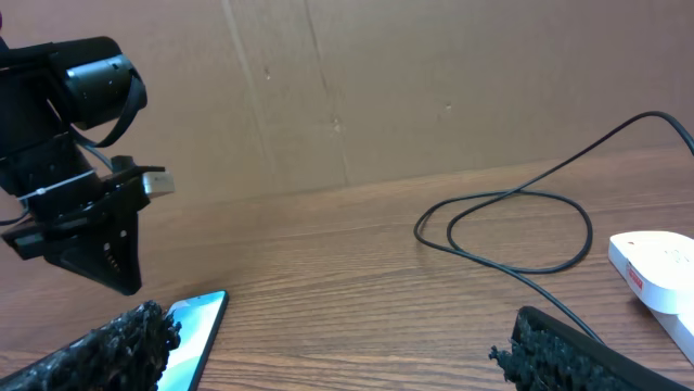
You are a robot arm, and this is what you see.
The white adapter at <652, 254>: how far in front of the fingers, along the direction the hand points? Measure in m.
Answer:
0.172m
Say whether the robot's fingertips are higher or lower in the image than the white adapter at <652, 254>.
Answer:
lower
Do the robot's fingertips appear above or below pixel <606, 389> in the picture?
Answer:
above
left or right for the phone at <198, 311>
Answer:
left
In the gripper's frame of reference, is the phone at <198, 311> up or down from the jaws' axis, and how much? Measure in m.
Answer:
down by 0.224m
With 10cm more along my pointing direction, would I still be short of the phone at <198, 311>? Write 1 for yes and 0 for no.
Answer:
1
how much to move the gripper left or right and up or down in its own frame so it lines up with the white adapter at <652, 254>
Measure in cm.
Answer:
right by 25.5cm; down by 9.5cm
